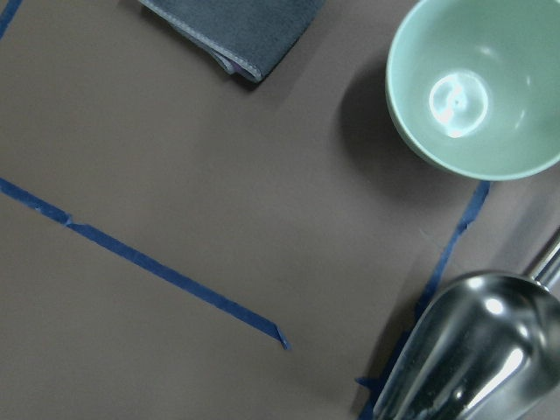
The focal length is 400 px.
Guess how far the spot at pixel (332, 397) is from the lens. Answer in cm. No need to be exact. Approximately 30 centimeters.
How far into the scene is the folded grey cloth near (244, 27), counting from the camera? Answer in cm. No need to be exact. Approximately 31 centimeters.
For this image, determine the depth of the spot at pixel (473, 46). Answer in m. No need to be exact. Approximately 0.29 meters.
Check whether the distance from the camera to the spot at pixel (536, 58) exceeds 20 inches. No.
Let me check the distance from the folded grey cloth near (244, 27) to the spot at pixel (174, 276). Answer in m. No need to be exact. Approximately 0.20 meters.
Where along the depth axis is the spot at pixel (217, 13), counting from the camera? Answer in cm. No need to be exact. Approximately 31 centimeters.
